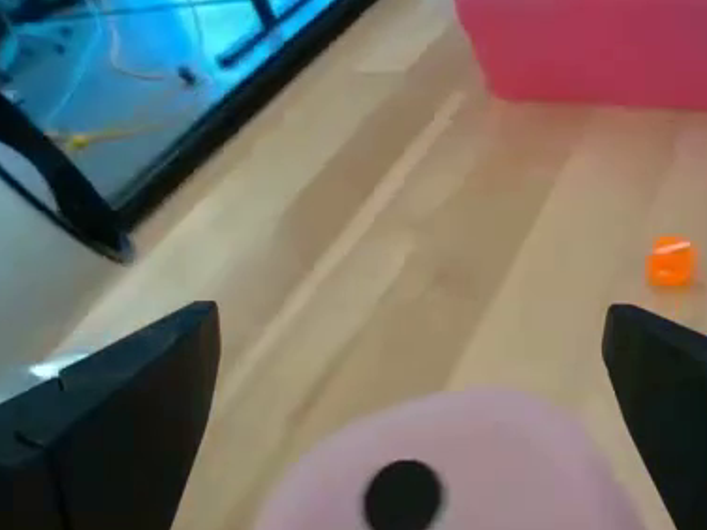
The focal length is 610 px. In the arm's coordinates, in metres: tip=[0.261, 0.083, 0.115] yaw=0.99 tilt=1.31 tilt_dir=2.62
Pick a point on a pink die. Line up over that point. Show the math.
Pink die: at (431, 474)
Where the gripper would land: (432, 436)
Gap right in the picture ≈ -0.001 m
Gap up in the picture ≈ -0.008 m
Picture right, in the arm's axes = (cos(yaw), sin(yaw)) = (cos(0.99), sin(0.99)) = (0.549, 0.836)
Picture up, in the arm's axes = (-sin(yaw), cos(yaw)) = (-0.836, 0.549)
Move = gap right * picture right + gap up * picture up = -0.001 * (0.549, 0.836) + (-0.008) * (-0.836, 0.549) = (0.006, -0.005) m
Target = tip + move = (0.261, 0.083) + (0.006, -0.005) = (0.267, 0.078) m
Length of the move = sqrt(0.006^2 + (-0.005)^2) = 0.008 m
Lined up to begin with (within 0.02 m)? 0.008 < 0.02, so yes
